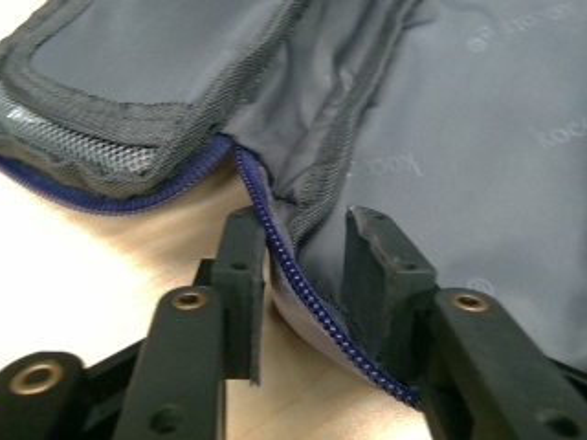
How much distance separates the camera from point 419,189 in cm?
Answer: 17.6
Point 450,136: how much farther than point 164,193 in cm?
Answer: 7.5
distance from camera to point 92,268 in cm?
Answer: 14.7
